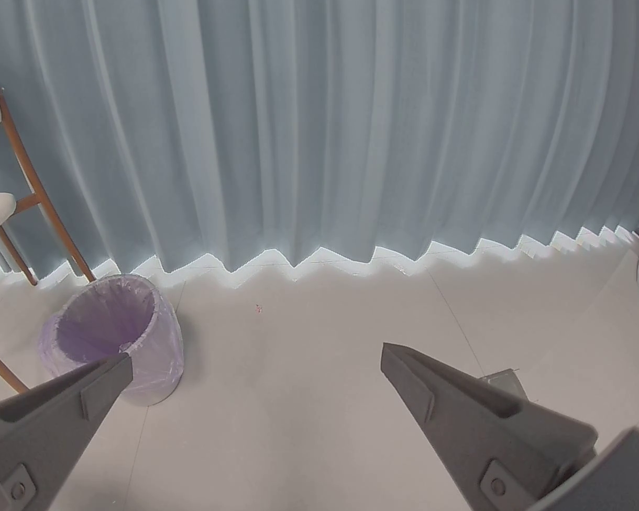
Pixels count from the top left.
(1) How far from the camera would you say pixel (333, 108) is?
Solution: 0.620 meters
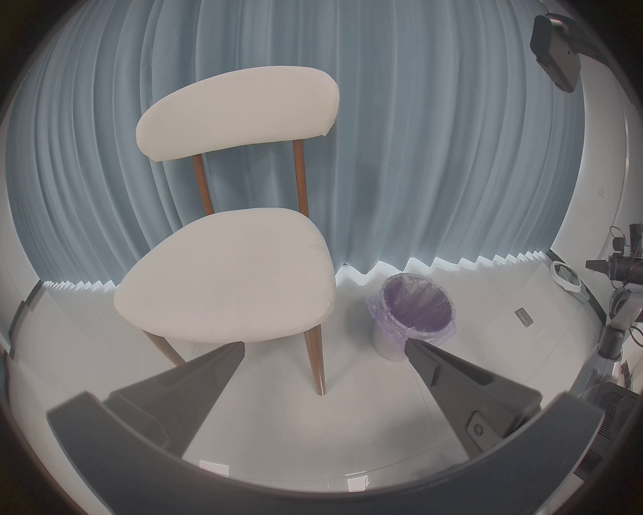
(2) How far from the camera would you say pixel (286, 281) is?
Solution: 0.240 meters
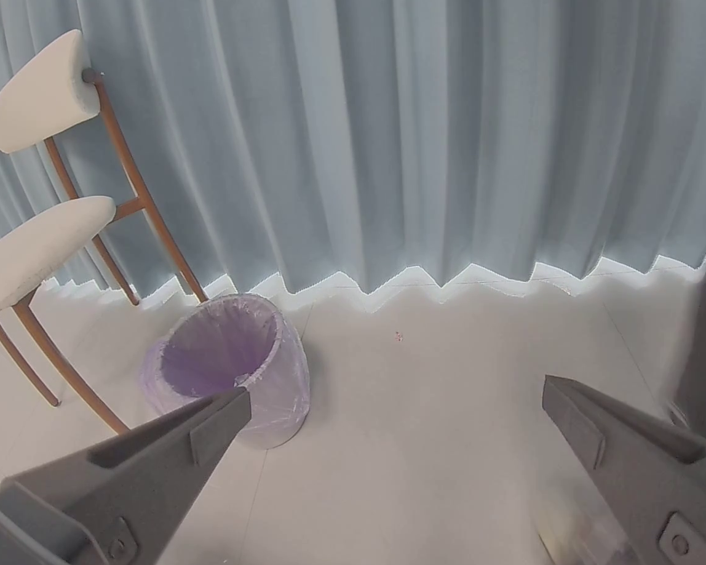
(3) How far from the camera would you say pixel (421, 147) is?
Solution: 0.652 meters
